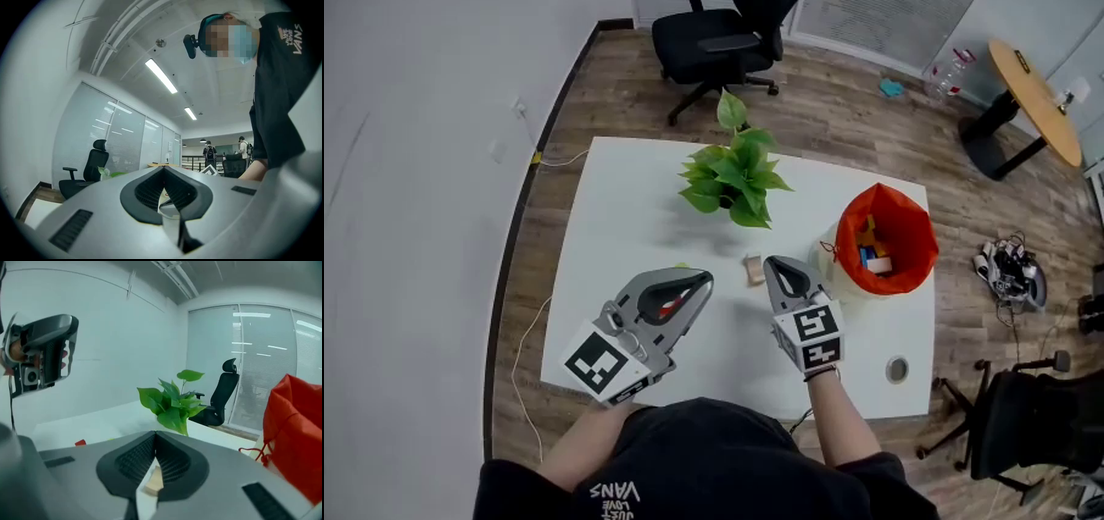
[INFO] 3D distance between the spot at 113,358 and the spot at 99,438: 104 cm
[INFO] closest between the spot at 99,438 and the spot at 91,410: The spot at 99,438
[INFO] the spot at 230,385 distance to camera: 91 cm
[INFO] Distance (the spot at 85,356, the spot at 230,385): 165 cm
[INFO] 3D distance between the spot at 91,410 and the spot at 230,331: 254 cm
